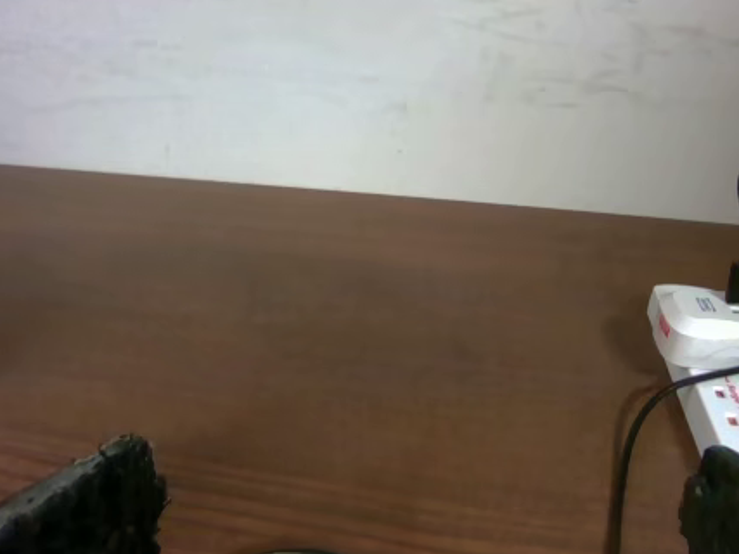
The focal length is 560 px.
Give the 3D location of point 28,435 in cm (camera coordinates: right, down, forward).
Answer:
(-18.9, 8.8, 33.6)

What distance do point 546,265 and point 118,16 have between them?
19.55 inches

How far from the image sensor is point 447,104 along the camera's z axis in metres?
0.568

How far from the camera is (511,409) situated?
342 millimetres

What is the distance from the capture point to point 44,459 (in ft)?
1.052

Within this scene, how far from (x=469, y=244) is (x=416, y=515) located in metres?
0.297

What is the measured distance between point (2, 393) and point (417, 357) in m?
0.257

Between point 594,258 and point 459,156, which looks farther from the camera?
point 459,156

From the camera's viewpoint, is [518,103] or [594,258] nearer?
[594,258]

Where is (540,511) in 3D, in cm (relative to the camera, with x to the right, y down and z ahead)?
(8.7, 11.9, 27.9)

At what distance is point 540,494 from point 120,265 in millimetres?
387

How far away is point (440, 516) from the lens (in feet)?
0.918

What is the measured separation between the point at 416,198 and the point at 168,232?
0.841 ft

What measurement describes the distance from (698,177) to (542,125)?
0.569 ft

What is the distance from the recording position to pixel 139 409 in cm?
35.1

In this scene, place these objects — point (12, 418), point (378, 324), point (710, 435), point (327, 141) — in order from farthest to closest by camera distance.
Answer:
1. point (327, 141)
2. point (378, 324)
3. point (12, 418)
4. point (710, 435)

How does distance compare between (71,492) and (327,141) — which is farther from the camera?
(327,141)

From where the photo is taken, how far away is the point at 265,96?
603mm

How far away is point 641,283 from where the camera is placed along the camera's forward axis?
46.5 cm

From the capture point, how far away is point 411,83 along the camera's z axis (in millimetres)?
565

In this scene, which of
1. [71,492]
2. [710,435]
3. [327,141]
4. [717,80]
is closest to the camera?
[71,492]

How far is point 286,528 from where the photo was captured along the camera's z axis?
27.8 centimetres

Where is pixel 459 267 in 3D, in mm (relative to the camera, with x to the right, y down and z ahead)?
(80, -9, 492)
